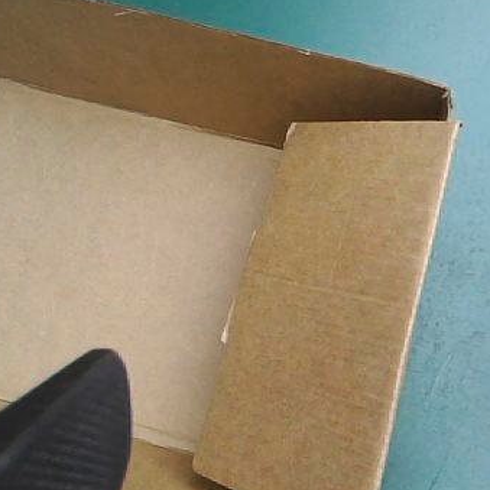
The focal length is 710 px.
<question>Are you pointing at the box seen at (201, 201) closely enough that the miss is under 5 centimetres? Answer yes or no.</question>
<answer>No.</answer>
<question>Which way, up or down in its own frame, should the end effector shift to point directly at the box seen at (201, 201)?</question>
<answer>Down.</answer>
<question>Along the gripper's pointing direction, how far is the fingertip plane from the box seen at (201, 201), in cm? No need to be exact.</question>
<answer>30 centimetres.</answer>
